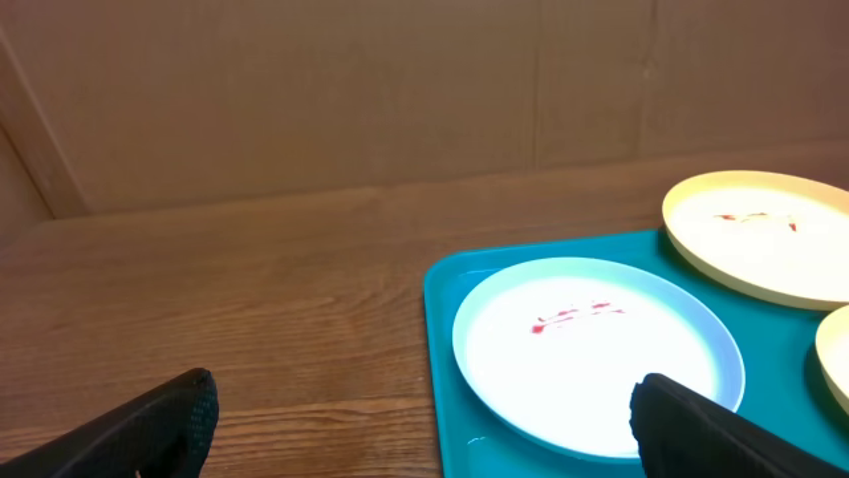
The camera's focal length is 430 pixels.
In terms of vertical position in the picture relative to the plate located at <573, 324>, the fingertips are further down.
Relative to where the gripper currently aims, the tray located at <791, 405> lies 0.22 m to the right and 0.13 m down.
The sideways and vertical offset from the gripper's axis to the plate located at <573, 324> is 0.11 m to the right and 0.13 m down.
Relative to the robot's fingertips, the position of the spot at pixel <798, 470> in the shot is lower.
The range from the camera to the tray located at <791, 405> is 0.26 m.
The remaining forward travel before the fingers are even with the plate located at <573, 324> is 0.20 m.
